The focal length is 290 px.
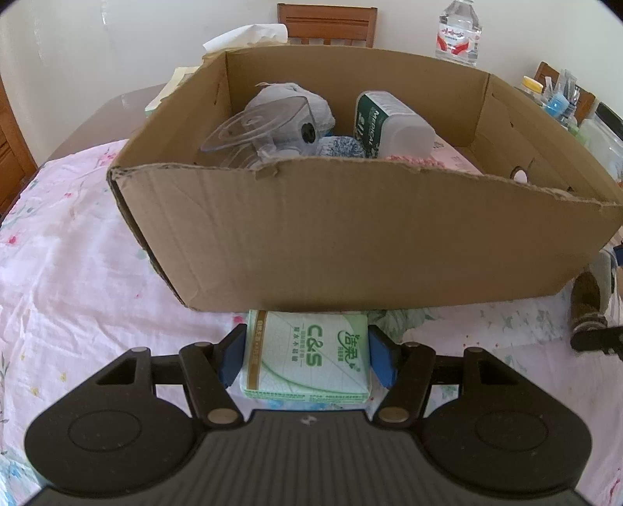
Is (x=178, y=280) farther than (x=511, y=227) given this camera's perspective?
Yes

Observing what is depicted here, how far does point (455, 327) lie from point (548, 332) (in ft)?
0.292

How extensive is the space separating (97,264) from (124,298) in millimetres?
51

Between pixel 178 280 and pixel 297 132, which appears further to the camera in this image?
pixel 297 132

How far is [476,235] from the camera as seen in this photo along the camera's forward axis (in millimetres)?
109

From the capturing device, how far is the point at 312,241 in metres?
0.113

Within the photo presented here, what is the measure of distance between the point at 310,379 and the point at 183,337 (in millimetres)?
84

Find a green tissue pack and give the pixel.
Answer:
[307, 356]

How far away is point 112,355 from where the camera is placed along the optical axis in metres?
0.147

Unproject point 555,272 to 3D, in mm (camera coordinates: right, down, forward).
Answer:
(166, 7, 142)

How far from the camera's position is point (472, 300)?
0.551 ft

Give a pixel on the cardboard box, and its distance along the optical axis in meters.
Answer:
(350,233), 0.109 meters

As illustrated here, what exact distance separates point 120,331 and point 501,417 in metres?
0.200

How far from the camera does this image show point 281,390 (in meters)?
0.123

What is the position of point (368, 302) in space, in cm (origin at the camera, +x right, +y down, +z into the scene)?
(3.4, 2.3, 15.8)

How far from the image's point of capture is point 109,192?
242mm

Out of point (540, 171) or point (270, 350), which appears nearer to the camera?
point (270, 350)

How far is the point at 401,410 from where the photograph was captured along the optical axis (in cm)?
6.1

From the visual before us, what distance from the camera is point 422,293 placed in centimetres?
15.2
